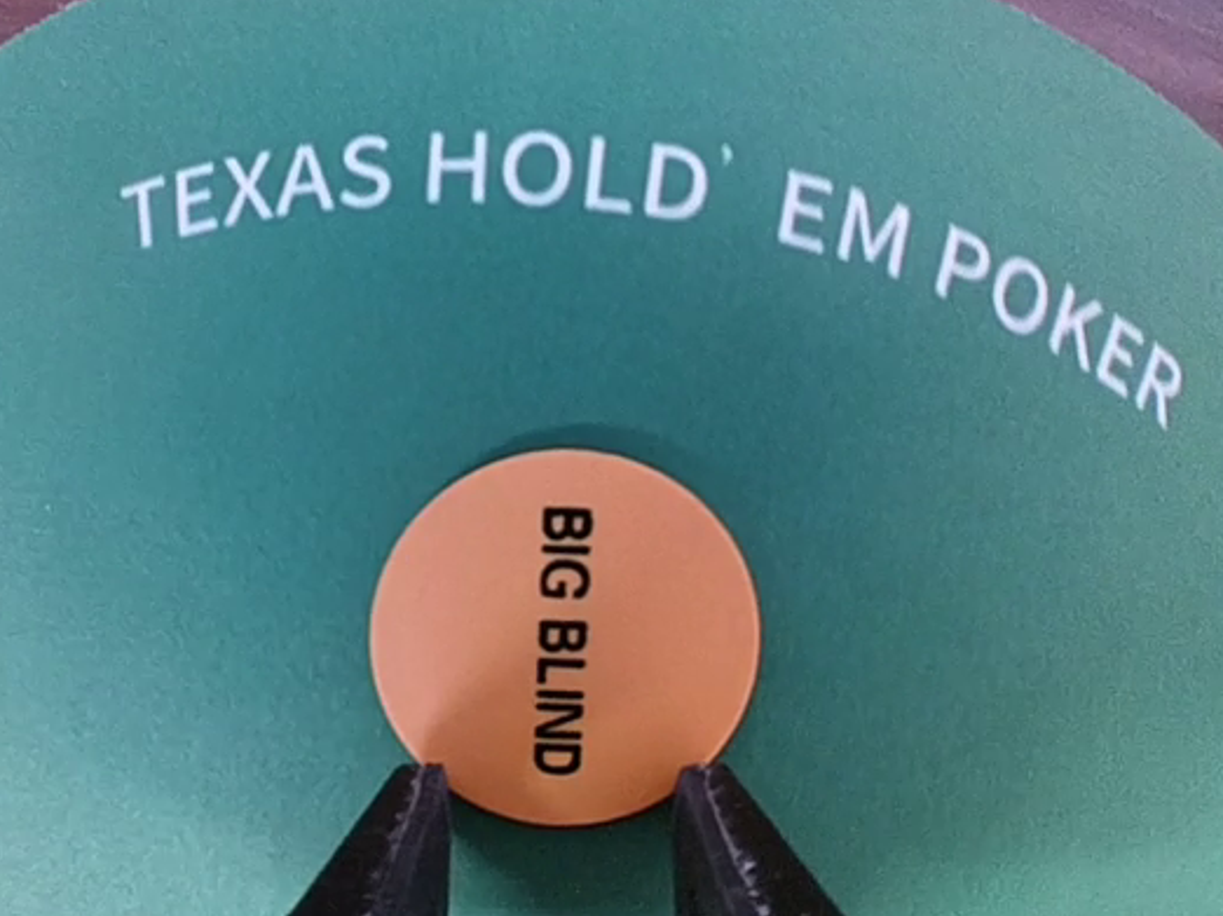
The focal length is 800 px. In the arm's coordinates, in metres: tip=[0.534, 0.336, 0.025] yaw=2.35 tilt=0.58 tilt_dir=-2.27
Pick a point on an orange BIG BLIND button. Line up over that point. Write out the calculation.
Orange BIG BLIND button: pixel (565, 619)
Spot straight below the gripper: (560, 806)
Offset right in the picture ≈ 0.001 m
Offset up in the picture ≈ 0.025 m
Picture right, in the arm's axes = (cos(yaw), sin(yaw)) = (cos(2.35), sin(2.35)) = (-0.703, 0.711)
Picture up, in the arm's axes = (-sin(yaw), cos(yaw)) = (-0.711, -0.703)
Move = offset right × picture right + offset up × picture up = 0.001 × (-0.703, 0.711) + 0.025 × (-0.711, -0.703) = (-0.018, -0.017) m
Goal = tip + move = (0.534, 0.336) + (-0.018, -0.017) = (0.516, 0.319) m
Length of the move = √((-0.018)² + (-0.017)²) = 0.025 m
Lined up before moving (within 0.02 m)? 0.025 ≥ 0.02, so no
